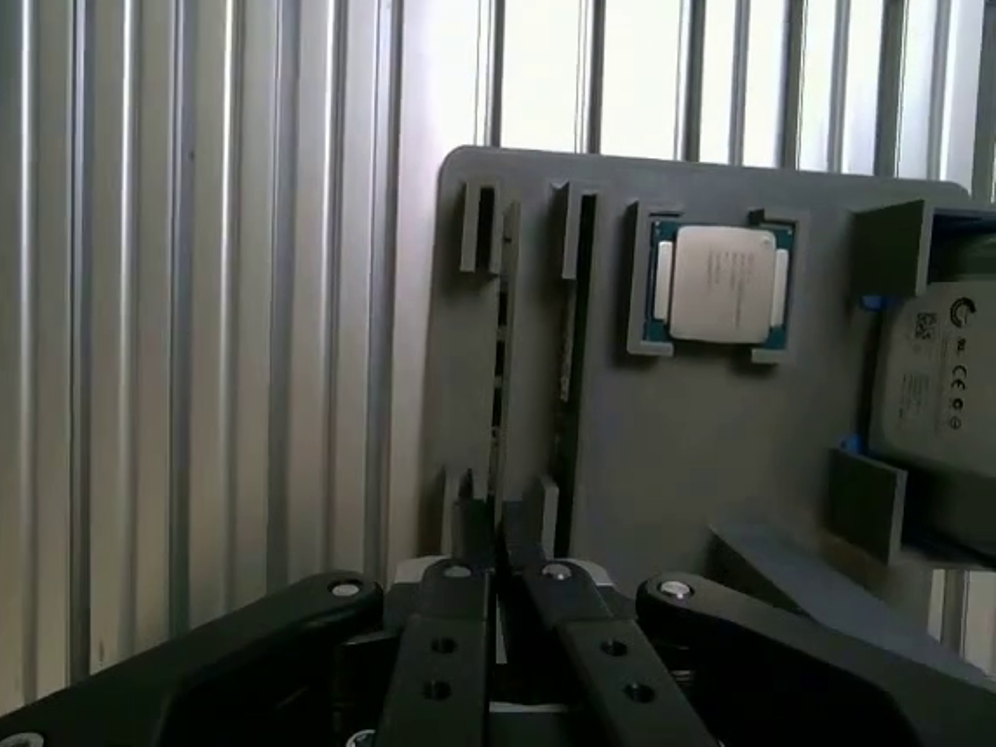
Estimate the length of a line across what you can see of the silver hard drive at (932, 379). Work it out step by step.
Physical span ≈ 6.3 cm
Edge pixels: (932, 284), (932, 469)
Apparent span = 469 − 284 = 185 px
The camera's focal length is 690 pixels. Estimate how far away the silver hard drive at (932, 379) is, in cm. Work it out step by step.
Distance = focal length × physical span / apparent span = 690 × 6.3 / 185 = 23.5 cm
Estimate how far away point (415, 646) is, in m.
0.087
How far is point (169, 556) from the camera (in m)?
0.272
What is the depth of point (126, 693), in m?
0.078
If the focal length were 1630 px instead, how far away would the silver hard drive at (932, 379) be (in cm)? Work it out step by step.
Distance = focal length × physical span / apparent span = 1630 × 6.3 / 185 = 55.5 cm
